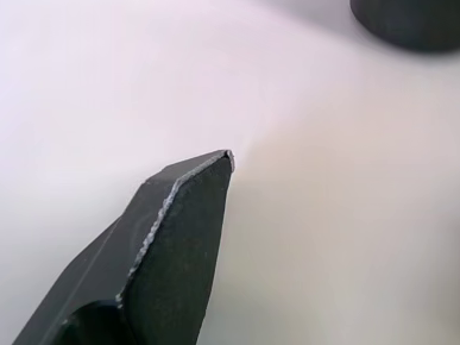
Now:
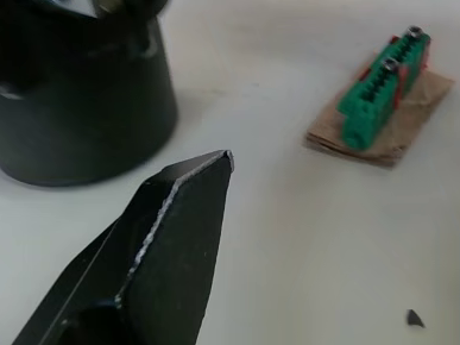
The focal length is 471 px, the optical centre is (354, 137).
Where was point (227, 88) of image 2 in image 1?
out of view
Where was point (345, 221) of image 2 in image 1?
out of view
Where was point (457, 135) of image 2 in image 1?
out of view
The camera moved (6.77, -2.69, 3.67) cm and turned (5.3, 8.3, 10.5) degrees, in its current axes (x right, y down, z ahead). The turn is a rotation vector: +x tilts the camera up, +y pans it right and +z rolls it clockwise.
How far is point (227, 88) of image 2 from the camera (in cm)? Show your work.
In image 1: out of view, so can't triangulate
Estimated depth ≈ 15.3 cm
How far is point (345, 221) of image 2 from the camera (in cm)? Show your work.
In image 1: out of view, so can't triangulate
Estimated depth ≈ 11.8 cm
